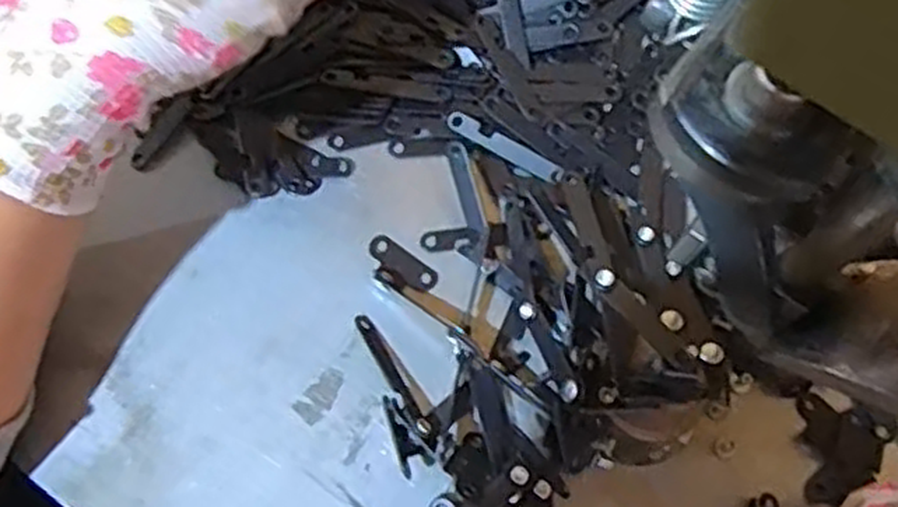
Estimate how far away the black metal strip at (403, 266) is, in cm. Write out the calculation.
Edges: (370, 242), (433, 287)
Physical span ≈ 3.0 cm
Span in pixels = sqrt((433 - 370)^2 + (287 - 242)^2) = 77 px
Focal length ≈ 860 px
Depth = focal length * physical span / span in pixels = 860 * 3.0 / 77 = 33.5 cm
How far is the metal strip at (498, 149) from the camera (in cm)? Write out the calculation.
Edges: (448, 116), (560, 178)
Physical span ≈ 5.1 cm
Span in pixels = sqrt((560 - 448)^2 + (178 - 116)^2) = 128 px
Depth = focal length * physical span / span in pixels = 860 * 5.1 / 128 = 34.3 cm
